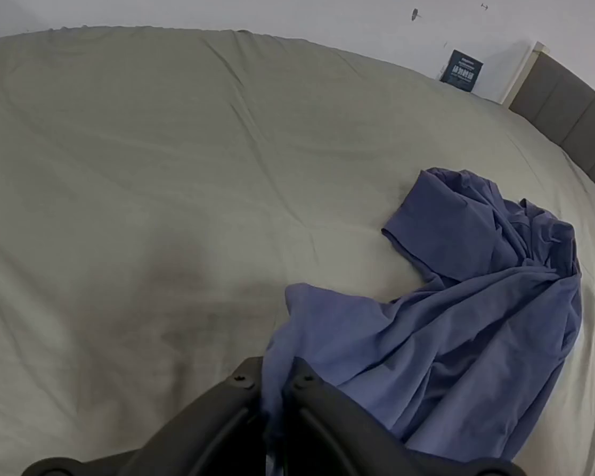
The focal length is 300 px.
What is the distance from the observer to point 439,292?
0.244 metres

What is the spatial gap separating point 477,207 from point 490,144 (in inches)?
16.23

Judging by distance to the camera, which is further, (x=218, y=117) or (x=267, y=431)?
(x=218, y=117)

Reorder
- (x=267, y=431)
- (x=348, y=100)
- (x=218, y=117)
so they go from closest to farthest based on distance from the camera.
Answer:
(x=267, y=431) → (x=218, y=117) → (x=348, y=100)

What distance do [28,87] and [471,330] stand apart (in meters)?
0.663

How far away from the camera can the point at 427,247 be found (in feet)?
0.976

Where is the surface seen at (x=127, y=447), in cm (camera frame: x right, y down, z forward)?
(-10.0, 13.0, 13.6)

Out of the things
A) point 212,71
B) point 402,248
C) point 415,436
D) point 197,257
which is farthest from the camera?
point 212,71

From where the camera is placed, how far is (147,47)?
489 millimetres

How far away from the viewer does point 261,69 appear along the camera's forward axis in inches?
20.17

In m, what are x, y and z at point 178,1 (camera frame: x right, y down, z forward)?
(-0.323, -0.668, 0.633)

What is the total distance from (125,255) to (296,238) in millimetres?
146

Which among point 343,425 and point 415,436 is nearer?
point 343,425

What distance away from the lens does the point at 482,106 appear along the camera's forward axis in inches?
33.19

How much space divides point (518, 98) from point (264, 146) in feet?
4.110

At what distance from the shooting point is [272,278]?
0.240 metres

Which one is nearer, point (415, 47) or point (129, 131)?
point (129, 131)

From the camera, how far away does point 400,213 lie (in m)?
0.321

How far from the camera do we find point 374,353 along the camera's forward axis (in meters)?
0.184

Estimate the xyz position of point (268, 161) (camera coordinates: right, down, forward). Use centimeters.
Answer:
(-3.2, -8.5, 33.0)

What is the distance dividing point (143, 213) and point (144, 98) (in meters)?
0.221

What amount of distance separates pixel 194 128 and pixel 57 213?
0.621 feet

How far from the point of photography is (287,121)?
1.312ft
